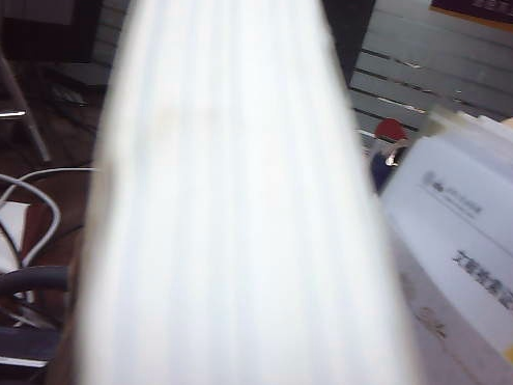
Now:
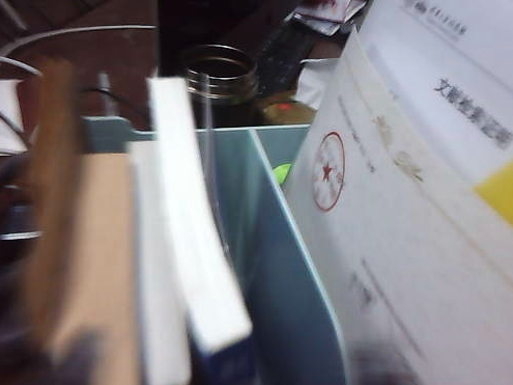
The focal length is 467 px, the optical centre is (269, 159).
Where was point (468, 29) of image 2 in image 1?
[484, 210]
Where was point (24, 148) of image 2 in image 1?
[14, 268]
